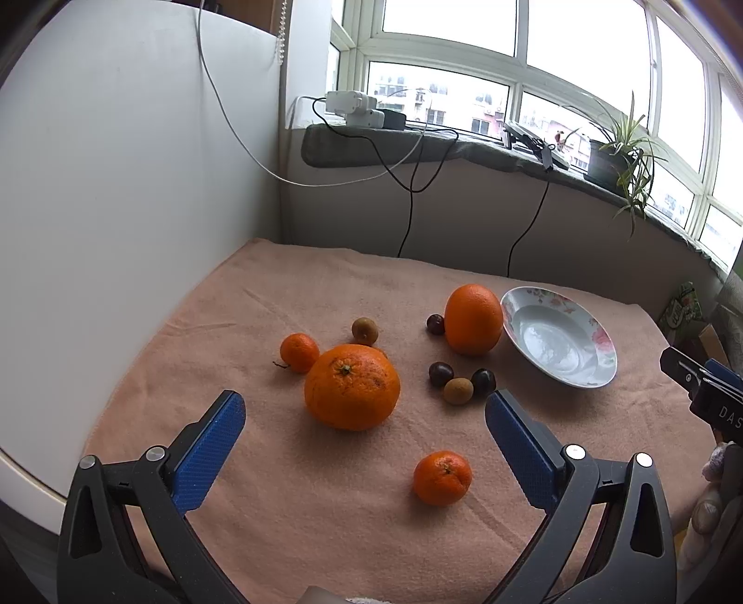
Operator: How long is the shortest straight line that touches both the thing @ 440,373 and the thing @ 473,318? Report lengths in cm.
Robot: 2.6 cm
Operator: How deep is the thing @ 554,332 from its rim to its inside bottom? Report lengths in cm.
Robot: 2.7 cm
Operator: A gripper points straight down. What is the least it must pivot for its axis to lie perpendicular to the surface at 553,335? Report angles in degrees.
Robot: 5°
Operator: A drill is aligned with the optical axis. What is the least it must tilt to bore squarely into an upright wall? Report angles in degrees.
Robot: 36°
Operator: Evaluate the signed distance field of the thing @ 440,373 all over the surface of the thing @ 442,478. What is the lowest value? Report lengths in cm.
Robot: 8.3 cm
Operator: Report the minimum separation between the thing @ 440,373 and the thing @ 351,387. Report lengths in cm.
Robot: 5.1 cm
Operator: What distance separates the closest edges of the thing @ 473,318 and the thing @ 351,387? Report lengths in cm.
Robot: 9.0 cm
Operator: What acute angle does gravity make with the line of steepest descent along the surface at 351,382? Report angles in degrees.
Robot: 76°
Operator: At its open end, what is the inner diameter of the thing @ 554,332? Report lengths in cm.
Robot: 16.0 cm
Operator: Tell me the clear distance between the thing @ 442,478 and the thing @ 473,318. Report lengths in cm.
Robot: 12.1 cm
